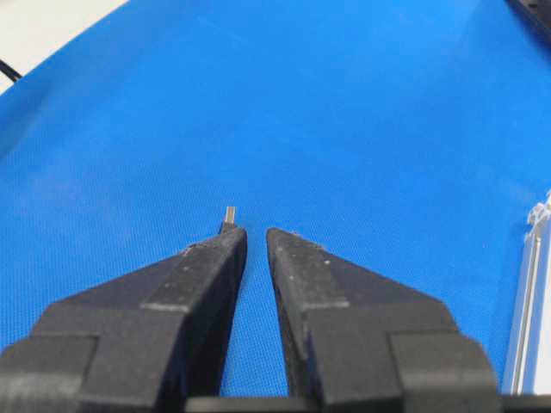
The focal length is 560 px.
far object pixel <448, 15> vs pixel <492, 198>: Pixel <448, 15>.
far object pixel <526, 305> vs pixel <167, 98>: Pixel <167, 98>.
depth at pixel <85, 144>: 30.1 cm.
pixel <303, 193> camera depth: 30.6 cm.
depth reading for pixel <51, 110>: 31.2 cm.
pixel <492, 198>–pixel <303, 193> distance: 11.6 cm.
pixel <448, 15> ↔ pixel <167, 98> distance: 26.3 cm.
